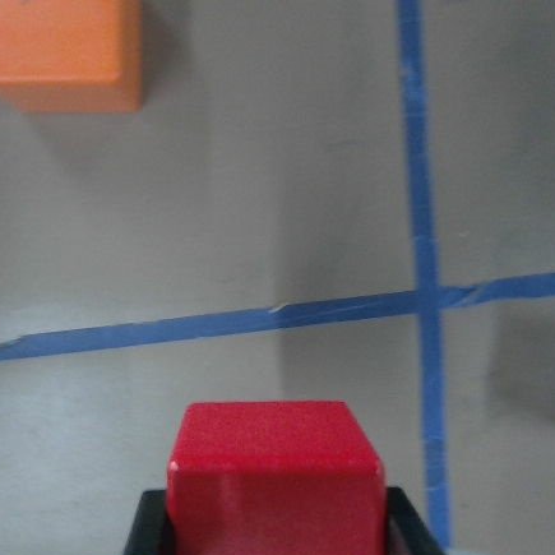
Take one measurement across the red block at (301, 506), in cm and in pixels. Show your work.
True size ~ 5.0 cm
Endpoints: (167, 506), (384, 506)
Apparent size = 384 - 167 = 217 px
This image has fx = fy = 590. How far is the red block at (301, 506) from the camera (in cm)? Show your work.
Distance from the camera = focal length * true size / apparent size = 590 * 5.0 / 217 = 13.6 cm
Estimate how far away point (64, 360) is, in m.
0.255
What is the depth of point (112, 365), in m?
0.256
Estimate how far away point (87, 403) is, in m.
0.258
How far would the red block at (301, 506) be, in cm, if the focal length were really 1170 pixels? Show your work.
Distance from the camera = focal length * true size / apparent size = 1170 * 5.0 / 217 = 27.0 cm
